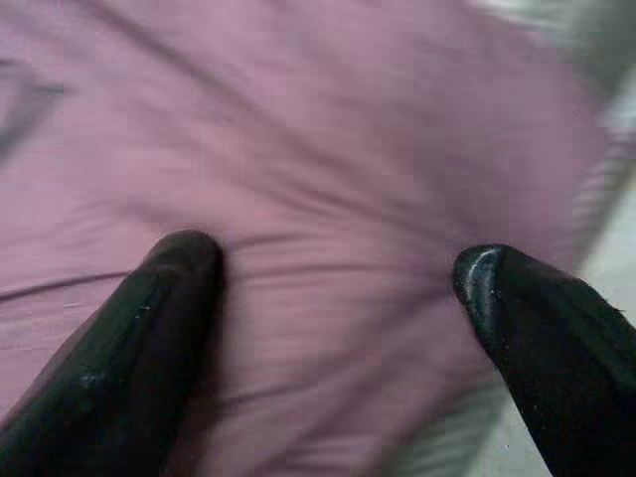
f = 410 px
Depth of the spot at <530, 340> from the viewer? Report lengths in cm.
It's about 7.6 centimetres away.
Determine the distance from the spot at <589, 450> to the spot at <530, 340>. Report lengths in cm.
approx 1.9 centimetres
If you measured straight from the spot at <137, 338> to the spot at <333, 424> with a ruler, what would you get? Report lengths in cm.
Around 5.1 centimetres, point to point.
